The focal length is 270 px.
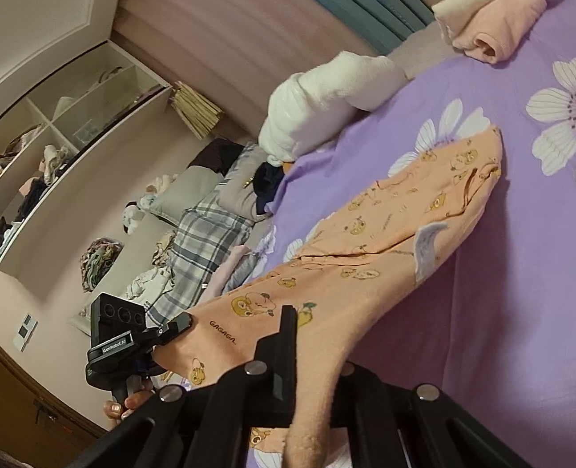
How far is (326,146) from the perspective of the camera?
0.727 m

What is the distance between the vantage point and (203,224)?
119.5 cm

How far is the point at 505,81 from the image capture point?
0.283m

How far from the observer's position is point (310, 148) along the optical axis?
0.743m

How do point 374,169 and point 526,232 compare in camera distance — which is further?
point 374,169

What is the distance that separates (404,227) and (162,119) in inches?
80.28

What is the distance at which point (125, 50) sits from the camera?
1.468 m

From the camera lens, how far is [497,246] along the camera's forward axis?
0.655 ft

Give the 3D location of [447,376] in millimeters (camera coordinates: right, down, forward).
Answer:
(124, 111, 166)

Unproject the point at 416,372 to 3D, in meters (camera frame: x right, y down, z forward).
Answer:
(0.108, 0.116, 0.190)

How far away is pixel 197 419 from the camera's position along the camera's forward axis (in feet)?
0.209

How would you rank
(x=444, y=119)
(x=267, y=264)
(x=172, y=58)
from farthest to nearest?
(x=172, y=58), (x=267, y=264), (x=444, y=119)

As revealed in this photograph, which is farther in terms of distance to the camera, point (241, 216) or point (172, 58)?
point (172, 58)

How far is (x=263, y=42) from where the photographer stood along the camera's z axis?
1.270 meters

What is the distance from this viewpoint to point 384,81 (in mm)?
511

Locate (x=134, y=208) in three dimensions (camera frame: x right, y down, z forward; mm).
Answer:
(-950, -163, 1495)

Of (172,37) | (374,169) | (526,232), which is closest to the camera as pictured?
(526,232)

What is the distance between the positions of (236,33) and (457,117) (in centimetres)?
144.3

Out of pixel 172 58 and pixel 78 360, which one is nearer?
pixel 78 360

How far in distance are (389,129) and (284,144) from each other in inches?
12.34

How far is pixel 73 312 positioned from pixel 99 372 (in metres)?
1.391

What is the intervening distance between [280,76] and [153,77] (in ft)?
3.157

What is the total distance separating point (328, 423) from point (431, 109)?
56.2 cm
